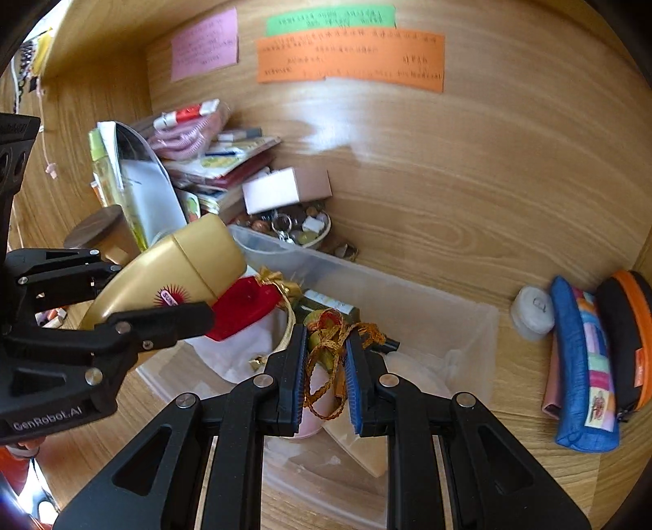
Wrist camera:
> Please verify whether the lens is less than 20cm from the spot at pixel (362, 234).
no
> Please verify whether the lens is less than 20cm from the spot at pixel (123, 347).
yes
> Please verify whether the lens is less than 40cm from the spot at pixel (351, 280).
yes
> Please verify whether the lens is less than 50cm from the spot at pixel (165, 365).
yes
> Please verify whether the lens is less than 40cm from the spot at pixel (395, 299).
yes
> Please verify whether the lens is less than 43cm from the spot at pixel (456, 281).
yes
